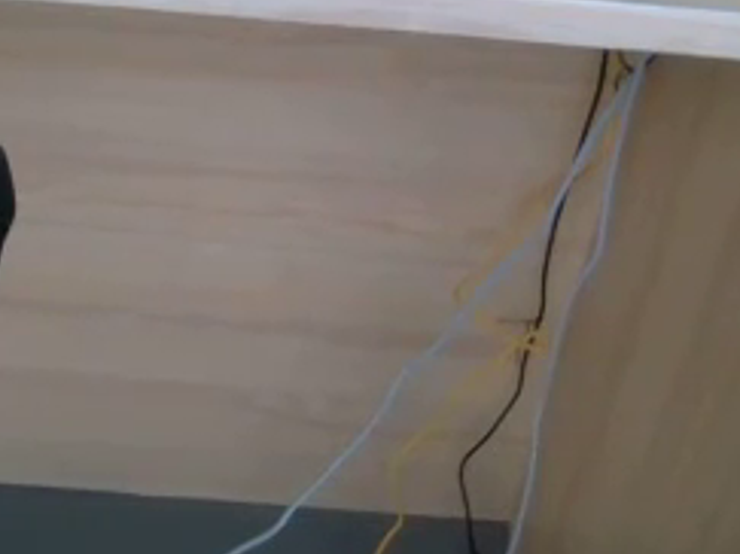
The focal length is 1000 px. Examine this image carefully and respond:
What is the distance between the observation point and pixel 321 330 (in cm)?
109.9

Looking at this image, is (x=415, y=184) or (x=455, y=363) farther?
(x=455, y=363)

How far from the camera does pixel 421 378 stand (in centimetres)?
112.4

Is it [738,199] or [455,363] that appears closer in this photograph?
[738,199]

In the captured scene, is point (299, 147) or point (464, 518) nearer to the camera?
point (299, 147)

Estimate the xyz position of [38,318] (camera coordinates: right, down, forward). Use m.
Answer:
(-0.377, 0.047, 1.101)

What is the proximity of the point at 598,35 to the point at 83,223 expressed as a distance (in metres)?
0.738

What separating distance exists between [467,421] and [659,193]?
0.437 meters

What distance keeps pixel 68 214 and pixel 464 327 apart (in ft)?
1.409

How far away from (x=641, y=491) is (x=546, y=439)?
27.0 cm

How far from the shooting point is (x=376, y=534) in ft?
4.086

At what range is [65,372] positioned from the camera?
45.51 inches

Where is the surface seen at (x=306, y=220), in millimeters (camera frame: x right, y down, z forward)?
(-70, -56, 999)

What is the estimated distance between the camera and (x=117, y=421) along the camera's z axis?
1.208 metres

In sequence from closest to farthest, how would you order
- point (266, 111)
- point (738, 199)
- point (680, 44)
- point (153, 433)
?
point (680, 44)
point (738, 199)
point (266, 111)
point (153, 433)

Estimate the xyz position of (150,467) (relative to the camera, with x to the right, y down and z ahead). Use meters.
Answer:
(-0.283, 0.241, 1.258)

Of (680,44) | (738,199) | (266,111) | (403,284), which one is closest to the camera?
(680,44)

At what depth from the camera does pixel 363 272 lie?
104.1 centimetres

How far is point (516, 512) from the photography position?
122.5 centimetres

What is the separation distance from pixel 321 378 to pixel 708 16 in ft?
2.685

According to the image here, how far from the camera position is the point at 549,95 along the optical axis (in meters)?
0.895

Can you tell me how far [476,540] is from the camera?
1.250 m

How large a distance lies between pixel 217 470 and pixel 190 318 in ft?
0.835
